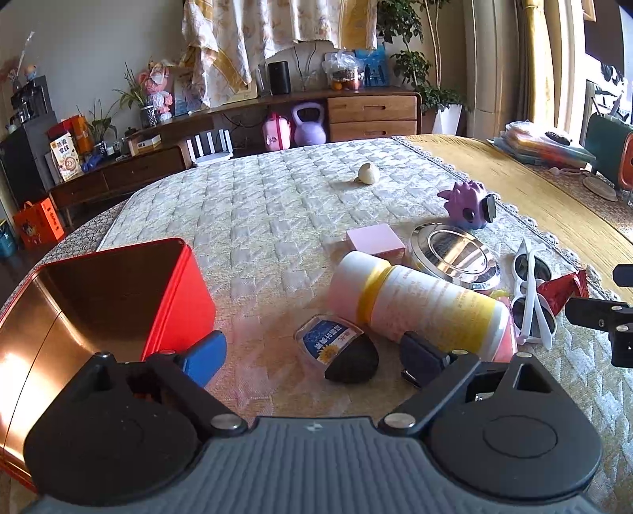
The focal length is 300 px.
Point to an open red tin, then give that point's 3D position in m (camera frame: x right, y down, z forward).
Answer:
(173, 292), at (-0.079, 0.017, 0.156)

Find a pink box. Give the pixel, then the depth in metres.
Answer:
(376, 239), 0.259 metres

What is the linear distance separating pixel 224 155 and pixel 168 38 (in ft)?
3.016

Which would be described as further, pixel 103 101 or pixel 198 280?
pixel 103 101

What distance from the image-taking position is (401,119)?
4.807 ft

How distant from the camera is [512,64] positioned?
1113mm

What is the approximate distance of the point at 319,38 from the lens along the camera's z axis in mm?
1300

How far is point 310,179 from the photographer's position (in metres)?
0.409

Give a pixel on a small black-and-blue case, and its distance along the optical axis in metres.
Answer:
[336, 348], 0.166 metres

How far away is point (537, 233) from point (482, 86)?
1.651 m

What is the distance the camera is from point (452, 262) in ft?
0.625

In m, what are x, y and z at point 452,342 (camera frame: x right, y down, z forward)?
(0.075, 0.043, 0.143)

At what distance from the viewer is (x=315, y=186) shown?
0.388m

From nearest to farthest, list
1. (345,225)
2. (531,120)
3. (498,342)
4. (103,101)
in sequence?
(498,342)
(345,225)
(531,120)
(103,101)

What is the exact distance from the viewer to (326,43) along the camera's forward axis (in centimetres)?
144.6

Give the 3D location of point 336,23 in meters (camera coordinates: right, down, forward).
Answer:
(0.137, -1.388, 1.290)

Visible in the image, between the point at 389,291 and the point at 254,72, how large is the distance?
177.0 centimetres

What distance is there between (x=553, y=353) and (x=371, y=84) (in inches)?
74.18

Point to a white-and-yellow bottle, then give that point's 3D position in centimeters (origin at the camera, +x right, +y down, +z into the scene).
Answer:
[419, 302], at (5.8, 2.1, 15.4)

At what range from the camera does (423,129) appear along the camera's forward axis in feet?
4.989

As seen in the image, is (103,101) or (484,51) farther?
(103,101)
